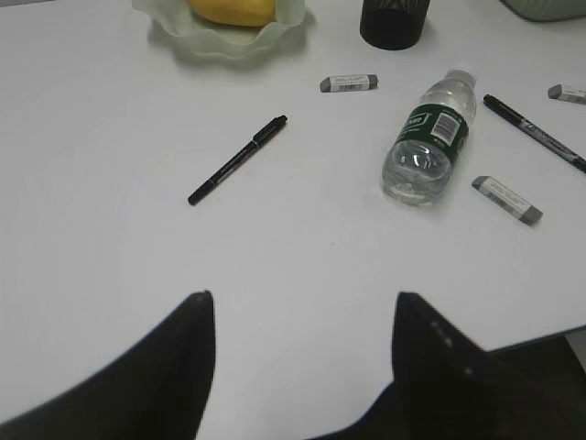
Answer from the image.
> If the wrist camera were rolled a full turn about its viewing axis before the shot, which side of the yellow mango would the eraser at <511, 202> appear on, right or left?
right
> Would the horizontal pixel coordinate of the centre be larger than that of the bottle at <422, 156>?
no
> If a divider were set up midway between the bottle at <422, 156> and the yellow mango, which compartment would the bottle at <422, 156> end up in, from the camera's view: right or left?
right
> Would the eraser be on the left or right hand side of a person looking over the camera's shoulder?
right
